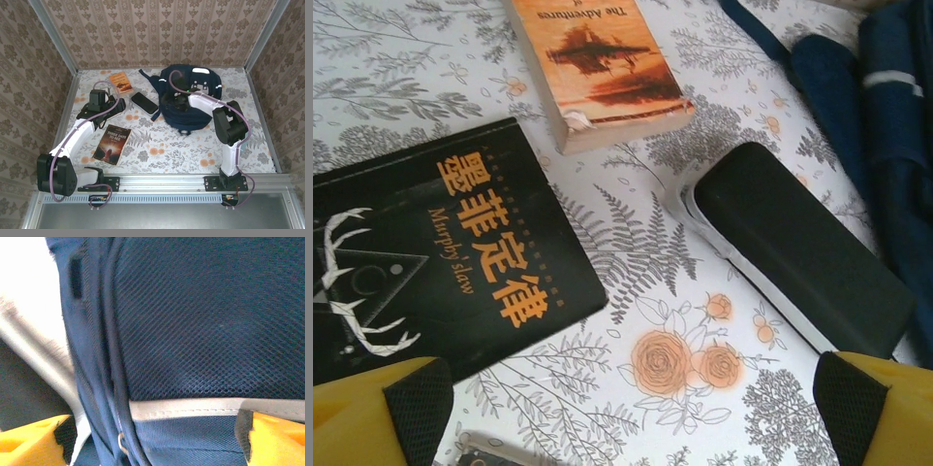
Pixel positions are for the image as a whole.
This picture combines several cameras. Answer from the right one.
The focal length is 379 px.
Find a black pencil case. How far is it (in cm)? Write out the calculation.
Position in the image: (803, 254)
Edges: (761, 291), (832, 215)
Span in pixels = sqrt((832 - 761)^2 + (291 - 215)^2) = 104 px
Real span ≈ 7.1 cm
Depth = focal length * real span / span in pixels = 379 * 7.1 / 104 = 25.9 cm
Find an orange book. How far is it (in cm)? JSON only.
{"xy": [600, 68], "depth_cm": 28.0}
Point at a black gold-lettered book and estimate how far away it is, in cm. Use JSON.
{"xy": [430, 254], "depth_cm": 22.0}
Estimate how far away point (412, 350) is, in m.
0.202
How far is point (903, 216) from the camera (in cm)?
29.5
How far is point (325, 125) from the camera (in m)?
0.244
